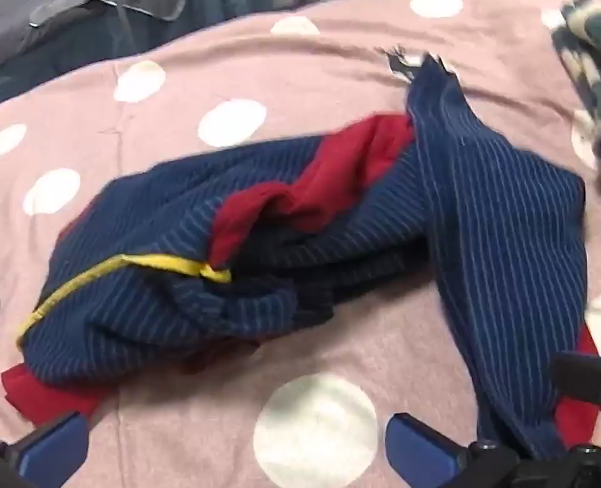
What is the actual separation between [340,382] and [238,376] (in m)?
0.061

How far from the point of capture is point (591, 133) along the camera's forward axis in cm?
32.7

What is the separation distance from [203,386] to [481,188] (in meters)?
0.203

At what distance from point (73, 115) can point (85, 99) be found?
33 mm

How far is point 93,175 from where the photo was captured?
43.7cm

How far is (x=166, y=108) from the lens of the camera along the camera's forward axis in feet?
1.606

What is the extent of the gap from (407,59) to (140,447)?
1.389 feet

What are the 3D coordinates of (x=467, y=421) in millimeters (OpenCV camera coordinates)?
(90, 89, 223)

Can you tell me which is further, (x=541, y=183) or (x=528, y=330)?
(x=541, y=183)

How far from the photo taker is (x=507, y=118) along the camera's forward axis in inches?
14.57

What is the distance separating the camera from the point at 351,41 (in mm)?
493

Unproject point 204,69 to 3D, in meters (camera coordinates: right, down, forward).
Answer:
(-0.107, -0.211, 0.525)

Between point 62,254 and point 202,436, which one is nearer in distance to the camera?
point 202,436

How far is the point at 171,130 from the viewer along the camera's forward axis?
45.8 centimetres

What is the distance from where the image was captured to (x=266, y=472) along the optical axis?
8.82 inches

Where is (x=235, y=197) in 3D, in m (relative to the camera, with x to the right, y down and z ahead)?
(-0.031, -0.023, 0.223)

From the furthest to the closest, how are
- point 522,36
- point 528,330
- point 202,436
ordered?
1. point 522,36
2. point 202,436
3. point 528,330

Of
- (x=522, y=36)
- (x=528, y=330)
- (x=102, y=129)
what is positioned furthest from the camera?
(x=102, y=129)

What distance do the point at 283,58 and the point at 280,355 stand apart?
0.359 metres

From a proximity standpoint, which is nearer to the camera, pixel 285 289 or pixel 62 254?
pixel 285 289

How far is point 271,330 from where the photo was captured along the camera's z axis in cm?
22.3

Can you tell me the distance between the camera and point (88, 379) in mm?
250

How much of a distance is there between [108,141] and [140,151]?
0.057 meters
